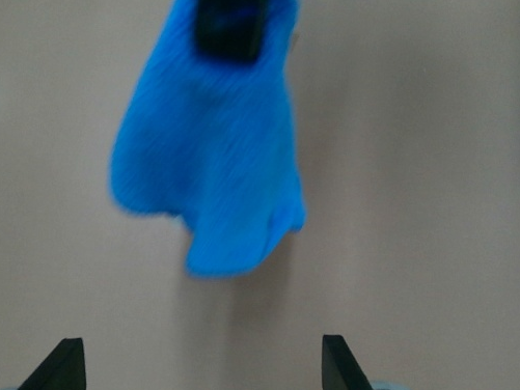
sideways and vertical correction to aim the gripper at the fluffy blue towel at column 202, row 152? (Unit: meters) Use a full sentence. The alignment correction needed for the fluffy blue towel in the end effector's frame is 0.004 meters to the left and 0.079 meters up.
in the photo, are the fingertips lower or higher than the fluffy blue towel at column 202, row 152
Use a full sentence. In the photo, the fingertips appear lower than the fluffy blue towel at column 202, row 152.
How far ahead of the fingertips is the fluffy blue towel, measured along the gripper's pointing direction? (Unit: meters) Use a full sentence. To be level with the fluffy blue towel, the gripper must still advance 0.056 meters.
